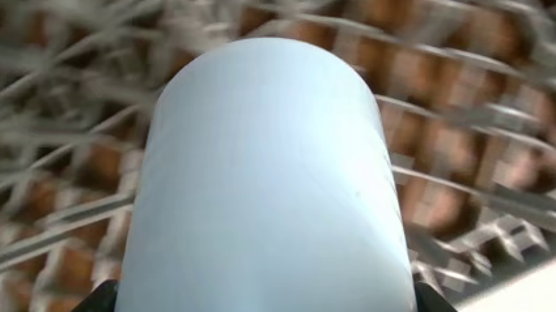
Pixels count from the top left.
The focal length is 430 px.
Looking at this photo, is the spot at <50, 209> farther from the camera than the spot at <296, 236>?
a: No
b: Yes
b
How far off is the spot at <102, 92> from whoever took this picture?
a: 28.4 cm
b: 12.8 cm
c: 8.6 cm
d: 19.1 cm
a
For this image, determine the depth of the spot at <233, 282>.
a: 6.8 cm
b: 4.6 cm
a
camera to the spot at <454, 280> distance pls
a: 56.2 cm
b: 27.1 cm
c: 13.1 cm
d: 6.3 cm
b
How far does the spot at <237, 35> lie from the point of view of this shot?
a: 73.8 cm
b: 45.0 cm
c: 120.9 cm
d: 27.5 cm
d
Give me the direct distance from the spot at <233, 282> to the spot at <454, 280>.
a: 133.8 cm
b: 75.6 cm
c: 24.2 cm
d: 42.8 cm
c
